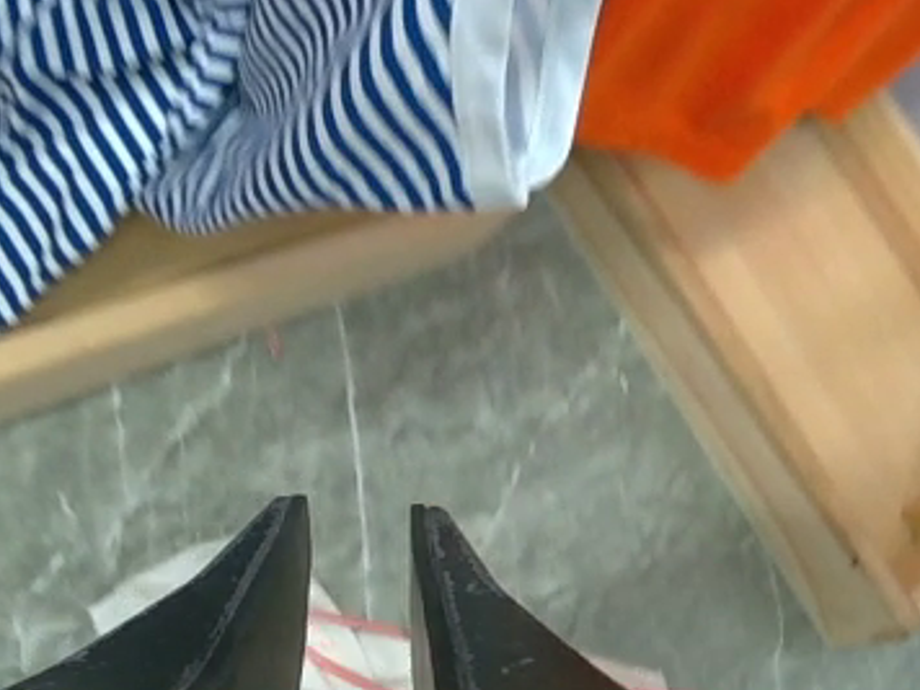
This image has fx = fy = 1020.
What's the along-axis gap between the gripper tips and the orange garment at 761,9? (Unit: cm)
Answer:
That'd be 24.4 cm.
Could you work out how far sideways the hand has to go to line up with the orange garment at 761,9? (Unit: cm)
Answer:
Roughly 12.7 cm to the right for the orange garment at 761,9.
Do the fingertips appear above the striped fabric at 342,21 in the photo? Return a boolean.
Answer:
False.
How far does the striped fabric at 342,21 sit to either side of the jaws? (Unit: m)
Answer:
Something like 0.011 m to the left.
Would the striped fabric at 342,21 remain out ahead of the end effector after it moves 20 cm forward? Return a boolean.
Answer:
False
